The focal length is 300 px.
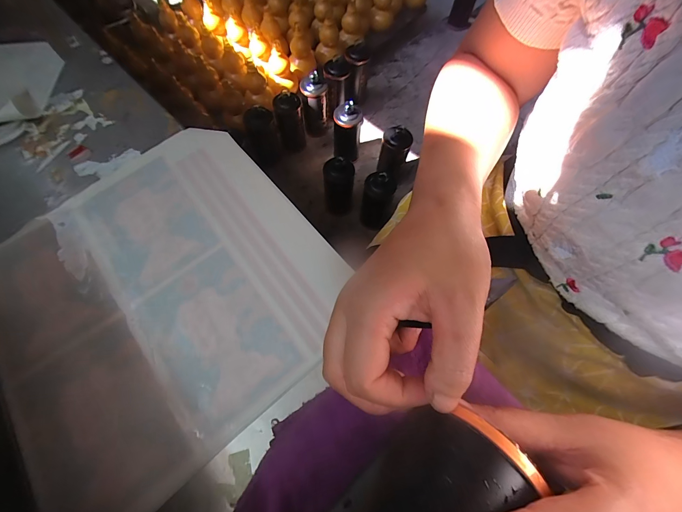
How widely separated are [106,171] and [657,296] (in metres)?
0.487

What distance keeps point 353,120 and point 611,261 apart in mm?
748

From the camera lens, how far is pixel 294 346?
26.0 centimetres

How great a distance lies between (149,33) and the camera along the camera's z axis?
97.2 centimetres

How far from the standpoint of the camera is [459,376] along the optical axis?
14.9cm

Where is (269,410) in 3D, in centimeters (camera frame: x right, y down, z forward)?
(-5.7, 12.3, 24.3)

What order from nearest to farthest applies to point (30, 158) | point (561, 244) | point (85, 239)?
point (561, 244), point (85, 239), point (30, 158)

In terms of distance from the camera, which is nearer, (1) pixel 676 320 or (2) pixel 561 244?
(1) pixel 676 320

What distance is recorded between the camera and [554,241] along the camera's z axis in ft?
0.734

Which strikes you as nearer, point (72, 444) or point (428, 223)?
point (428, 223)

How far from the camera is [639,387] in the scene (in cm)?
27.6

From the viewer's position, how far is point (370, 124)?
1.037m

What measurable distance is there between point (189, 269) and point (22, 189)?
231mm

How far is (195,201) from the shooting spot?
31.4 centimetres

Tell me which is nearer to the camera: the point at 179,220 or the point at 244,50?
the point at 179,220

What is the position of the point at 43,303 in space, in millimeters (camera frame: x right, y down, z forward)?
(-275, 44, 281)

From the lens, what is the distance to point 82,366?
0.844 ft

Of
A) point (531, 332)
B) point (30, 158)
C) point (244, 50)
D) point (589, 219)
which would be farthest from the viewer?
point (244, 50)

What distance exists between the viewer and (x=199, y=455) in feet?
0.759

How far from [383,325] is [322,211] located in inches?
30.42

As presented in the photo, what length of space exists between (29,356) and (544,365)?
460mm

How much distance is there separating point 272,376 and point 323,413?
0.058 m

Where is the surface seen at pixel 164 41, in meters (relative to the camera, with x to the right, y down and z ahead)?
(-0.562, -0.684, 0.970)
